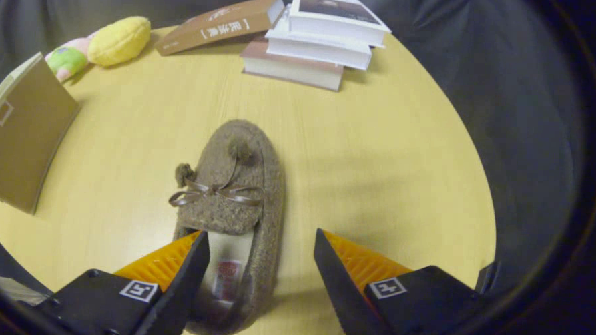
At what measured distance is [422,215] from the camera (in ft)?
0.836

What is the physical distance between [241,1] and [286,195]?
0.701m

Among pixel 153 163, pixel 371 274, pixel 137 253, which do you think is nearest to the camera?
pixel 371 274

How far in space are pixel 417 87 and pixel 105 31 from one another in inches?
28.70

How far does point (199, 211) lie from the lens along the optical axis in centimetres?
15.2

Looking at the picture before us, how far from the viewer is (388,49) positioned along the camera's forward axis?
41.0 cm

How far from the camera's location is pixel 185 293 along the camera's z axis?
0.080 m

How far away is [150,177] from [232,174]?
0.483 feet

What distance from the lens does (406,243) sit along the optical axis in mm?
235

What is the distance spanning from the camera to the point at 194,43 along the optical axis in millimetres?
317

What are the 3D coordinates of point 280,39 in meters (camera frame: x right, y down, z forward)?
(-0.019, -0.225, 0.281)

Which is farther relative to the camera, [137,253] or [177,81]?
[177,81]

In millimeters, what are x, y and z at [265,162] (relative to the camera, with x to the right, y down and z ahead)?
(-30, -5, 201)

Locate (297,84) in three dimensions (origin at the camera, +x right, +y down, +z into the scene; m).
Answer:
(0.002, -0.151, 0.326)

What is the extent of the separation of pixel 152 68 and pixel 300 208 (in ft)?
1.363

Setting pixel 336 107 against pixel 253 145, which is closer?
pixel 253 145

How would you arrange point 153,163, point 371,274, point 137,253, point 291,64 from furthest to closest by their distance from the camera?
point 291,64 → point 153,163 → point 137,253 → point 371,274

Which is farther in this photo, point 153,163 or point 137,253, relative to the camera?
point 153,163

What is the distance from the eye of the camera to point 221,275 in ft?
0.520

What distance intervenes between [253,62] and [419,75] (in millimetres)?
349

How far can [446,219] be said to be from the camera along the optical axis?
0.256 meters

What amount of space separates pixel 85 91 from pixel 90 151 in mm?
228

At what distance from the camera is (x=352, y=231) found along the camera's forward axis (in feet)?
0.776
